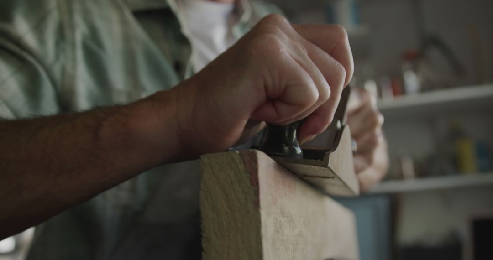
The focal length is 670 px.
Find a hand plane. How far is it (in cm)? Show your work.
Position in the image: (318, 157)
Endpoints: (267, 132), (354, 169)
Span in the image = sqrt((354 - 267)^2 + (169 - 132)^2) = 95 px
Actual span ≈ 7.0 cm
Depth = focal length * actual span / span in the image = 670 * 7.0 / 95 = 49.4 cm
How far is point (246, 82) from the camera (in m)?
0.440
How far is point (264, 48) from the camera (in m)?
0.441
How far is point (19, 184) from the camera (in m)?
0.504
